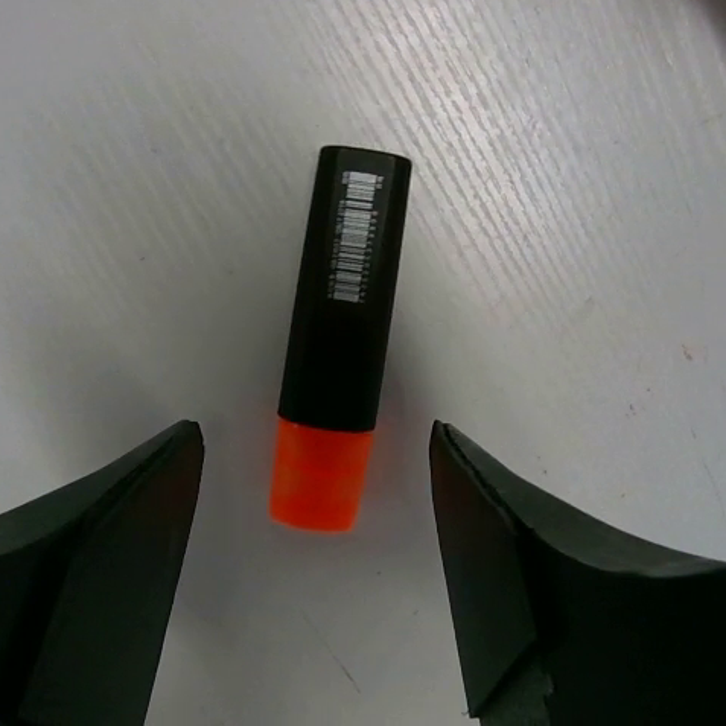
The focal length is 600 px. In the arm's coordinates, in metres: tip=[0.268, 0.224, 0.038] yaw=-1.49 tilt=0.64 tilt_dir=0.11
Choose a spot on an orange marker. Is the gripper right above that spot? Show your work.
Orange marker: pixel (343, 335)
Where the gripper would land: (317, 419)
Offset right in the image ≈ 0.007 m
Offset up in the image ≈ 0.024 m
Image right, in the arm's axes = (cos(yaw), sin(yaw)) = (cos(-1.49), sin(-1.49)) = (0.081, -0.997)
Image up, in the arm's axes = (-sin(yaw), cos(yaw)) = (0.997, 0.081)
Move = offset right × image right + offset up × image up = 0.007 × (0.081, -0.997) + 0.024 × (0.997, 0.081) = (0.024, -0.005) m
Goal = tip + move = (0.268, 0.224) + (0.024, -0.005) = (0.292, 0.219) m
Distance to move = √(0.024² + (-0.005)²) = 0.025 m
Lined up (within 0.02 m)? 0.025 ≥ 0.02, so no
